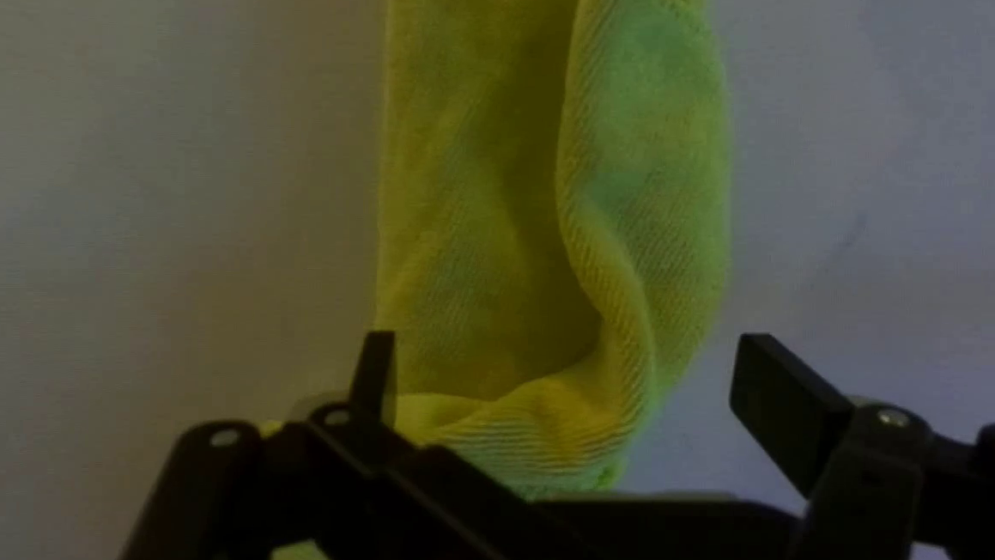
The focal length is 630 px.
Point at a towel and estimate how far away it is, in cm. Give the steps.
Pixel: (554, 260)
Edges: (379, 224), (728, 224)
Apparent size = 728 − 379 = 349 px
True size ≈ 10.5 cm
Distance = focal length × true size / apparent size = 630 × 10.5 / 349 = 19.0 cm
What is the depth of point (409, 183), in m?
0.198
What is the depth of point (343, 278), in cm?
23.2
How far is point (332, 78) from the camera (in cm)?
22.4
